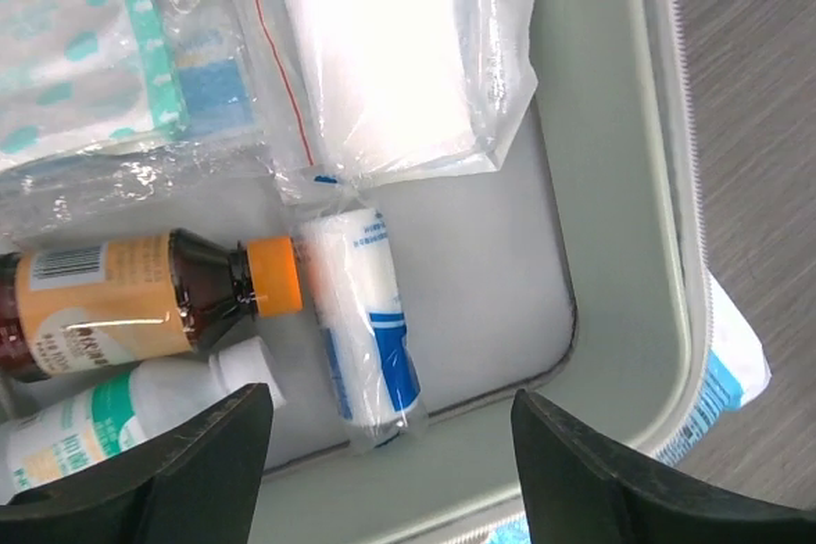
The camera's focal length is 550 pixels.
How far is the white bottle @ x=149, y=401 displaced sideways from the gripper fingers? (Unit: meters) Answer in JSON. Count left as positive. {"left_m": 0.083}
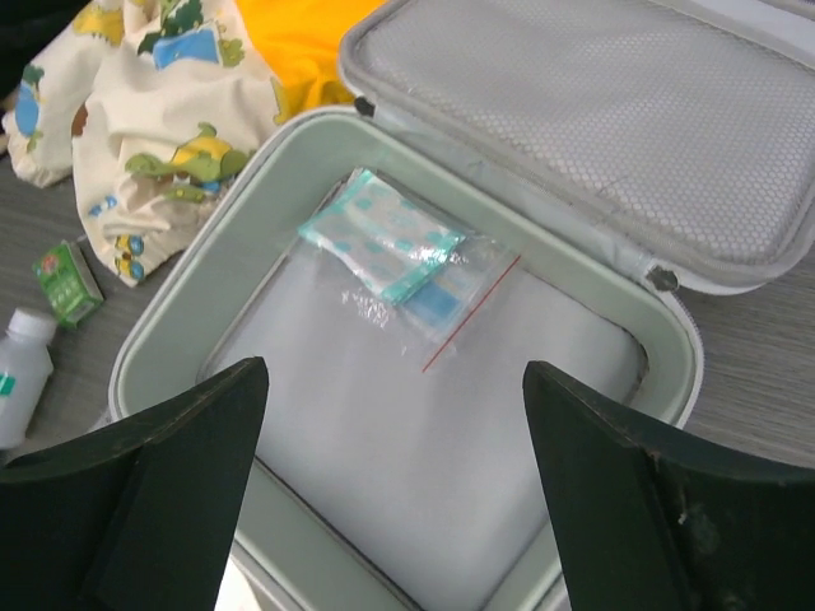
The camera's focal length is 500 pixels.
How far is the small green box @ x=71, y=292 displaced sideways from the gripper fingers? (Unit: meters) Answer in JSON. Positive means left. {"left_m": 0.252}
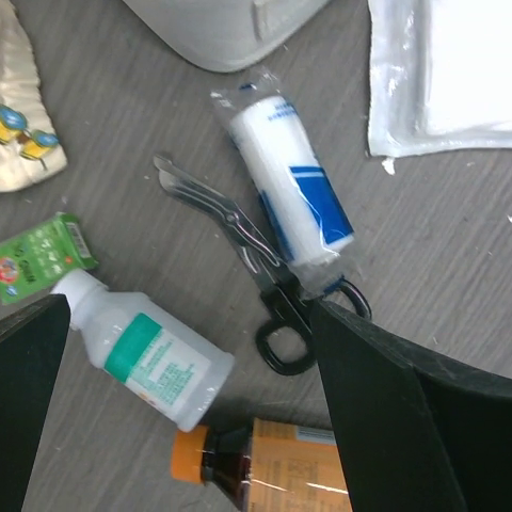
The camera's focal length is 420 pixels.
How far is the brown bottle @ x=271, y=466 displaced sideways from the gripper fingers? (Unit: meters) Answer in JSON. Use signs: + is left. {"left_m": -0.038}
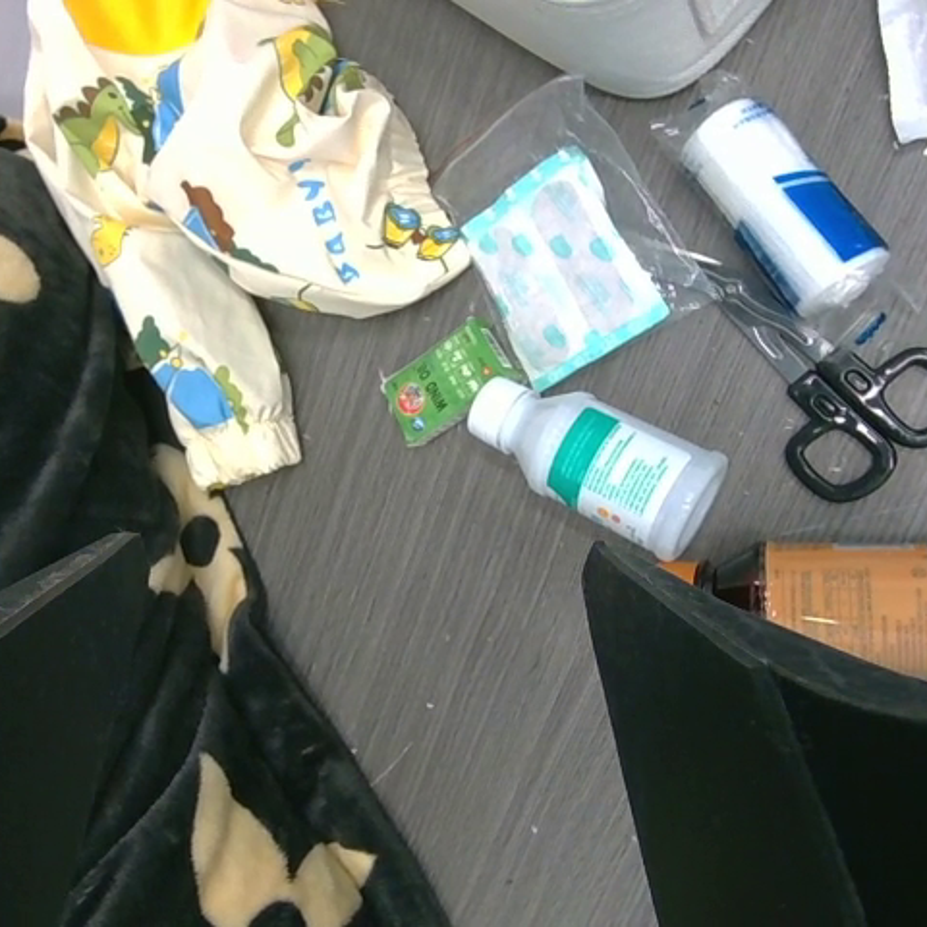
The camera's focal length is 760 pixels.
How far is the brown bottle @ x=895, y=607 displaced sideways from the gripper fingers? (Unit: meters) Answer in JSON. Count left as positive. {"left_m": -0.166}
